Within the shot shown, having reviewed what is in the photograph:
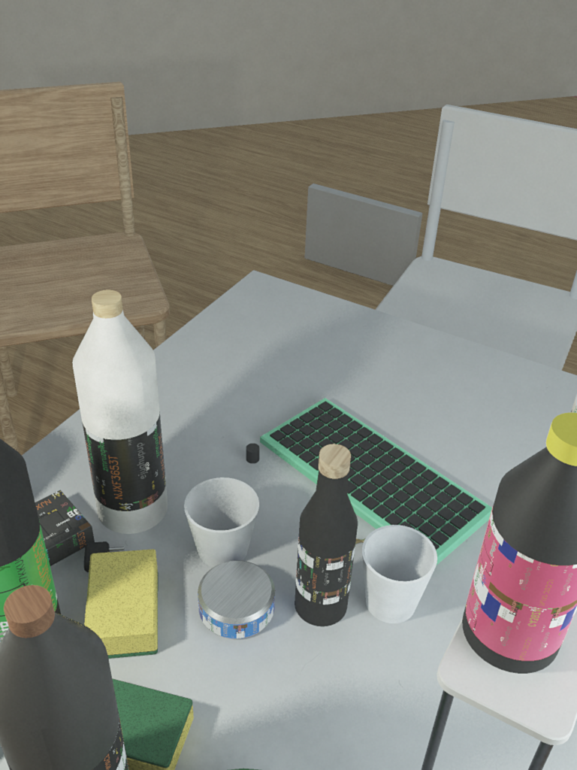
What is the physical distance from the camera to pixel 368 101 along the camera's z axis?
4188 mm

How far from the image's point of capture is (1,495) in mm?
699

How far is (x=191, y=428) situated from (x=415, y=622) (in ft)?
1.386

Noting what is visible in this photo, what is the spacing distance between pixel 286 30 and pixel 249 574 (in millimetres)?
3506

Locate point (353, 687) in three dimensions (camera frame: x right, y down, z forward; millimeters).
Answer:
(67, 313, 825)

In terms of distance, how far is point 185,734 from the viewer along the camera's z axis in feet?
2.516

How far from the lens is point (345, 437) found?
110.7 cm

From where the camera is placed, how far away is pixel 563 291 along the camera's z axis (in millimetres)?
1963

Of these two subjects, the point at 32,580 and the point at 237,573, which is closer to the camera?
the point at 32,580

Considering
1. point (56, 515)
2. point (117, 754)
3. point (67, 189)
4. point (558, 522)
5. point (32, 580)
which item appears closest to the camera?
point (558, 522)

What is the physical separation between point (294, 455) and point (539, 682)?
586mm

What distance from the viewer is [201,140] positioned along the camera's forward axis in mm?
3864

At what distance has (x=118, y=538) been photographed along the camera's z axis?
0.970 m

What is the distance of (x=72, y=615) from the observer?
0.882m

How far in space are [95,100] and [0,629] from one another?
143.8 centimetres

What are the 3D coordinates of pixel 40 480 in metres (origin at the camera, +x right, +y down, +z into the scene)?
(-0.323, 0.125, 1.043)

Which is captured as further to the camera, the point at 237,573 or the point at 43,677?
the point at 237,573
